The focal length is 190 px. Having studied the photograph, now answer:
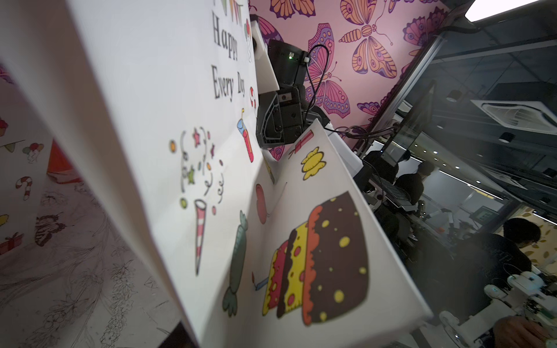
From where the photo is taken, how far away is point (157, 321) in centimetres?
37.3

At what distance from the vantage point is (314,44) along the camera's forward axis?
63.0 centimetres

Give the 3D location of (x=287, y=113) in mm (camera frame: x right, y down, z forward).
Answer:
(23, -68, 251)

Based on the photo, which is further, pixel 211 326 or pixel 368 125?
pixel 368 125

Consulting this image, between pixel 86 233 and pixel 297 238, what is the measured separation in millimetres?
546

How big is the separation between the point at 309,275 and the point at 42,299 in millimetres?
481

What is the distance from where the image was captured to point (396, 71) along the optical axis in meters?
0.65

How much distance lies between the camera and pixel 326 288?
72 mm

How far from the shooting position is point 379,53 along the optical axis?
25.13 inches

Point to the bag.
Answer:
(181, 120)

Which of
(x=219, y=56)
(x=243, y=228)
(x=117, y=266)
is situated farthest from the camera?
(x=117, y=266)

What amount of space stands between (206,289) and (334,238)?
0.181ft

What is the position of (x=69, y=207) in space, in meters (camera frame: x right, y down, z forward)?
(-0.473, 0.083, 0.461)

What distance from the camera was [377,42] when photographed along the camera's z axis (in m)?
0.63

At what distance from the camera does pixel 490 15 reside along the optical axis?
0.46 metres

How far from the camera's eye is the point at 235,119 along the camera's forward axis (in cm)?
11.9

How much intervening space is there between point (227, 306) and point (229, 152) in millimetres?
67

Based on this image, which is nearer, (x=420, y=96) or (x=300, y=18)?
(x=420, y=96)
